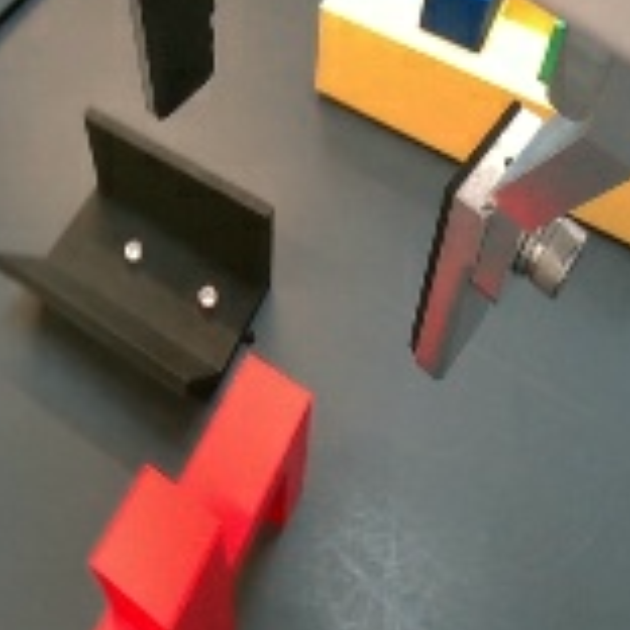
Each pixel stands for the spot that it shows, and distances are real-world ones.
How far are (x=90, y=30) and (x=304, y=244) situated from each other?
0.218m

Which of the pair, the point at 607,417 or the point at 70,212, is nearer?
the point at 607,417

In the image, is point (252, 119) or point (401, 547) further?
point (252, 119)

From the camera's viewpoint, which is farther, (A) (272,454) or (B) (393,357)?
(B) (393,357)

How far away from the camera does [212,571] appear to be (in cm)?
20.2

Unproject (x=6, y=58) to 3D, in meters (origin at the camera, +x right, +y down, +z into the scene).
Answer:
(-0.223, -0.139, 0.437)

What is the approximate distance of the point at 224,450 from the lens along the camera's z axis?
0.243 meters

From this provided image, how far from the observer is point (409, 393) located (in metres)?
0.338

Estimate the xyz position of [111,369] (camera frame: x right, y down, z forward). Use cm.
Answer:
(-11.0, 2.2, 33.2)

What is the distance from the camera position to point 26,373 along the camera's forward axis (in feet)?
1.072

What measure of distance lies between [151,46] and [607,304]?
30.5cm

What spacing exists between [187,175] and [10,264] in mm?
98

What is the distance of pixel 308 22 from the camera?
47.2 cm

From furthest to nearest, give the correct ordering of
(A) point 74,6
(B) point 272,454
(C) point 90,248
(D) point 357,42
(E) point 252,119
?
(A) point 74,6 → (E) point 252,119 → (D) point 357,42 → (C) point 90,248 → (B) point 272,454

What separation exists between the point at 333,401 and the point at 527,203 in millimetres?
231

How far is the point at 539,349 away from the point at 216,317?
0.178m

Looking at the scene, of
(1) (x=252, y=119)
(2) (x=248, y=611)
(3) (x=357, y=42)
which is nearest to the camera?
(2) (x=248, y=611)

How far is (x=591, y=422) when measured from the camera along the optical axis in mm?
338

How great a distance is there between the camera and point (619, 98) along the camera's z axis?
9.2 cm

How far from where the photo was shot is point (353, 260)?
376mm

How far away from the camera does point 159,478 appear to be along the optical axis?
0.658ft

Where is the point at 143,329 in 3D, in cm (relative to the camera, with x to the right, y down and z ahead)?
(-9.0, 0.6, 32.5)

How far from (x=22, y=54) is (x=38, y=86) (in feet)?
0.105
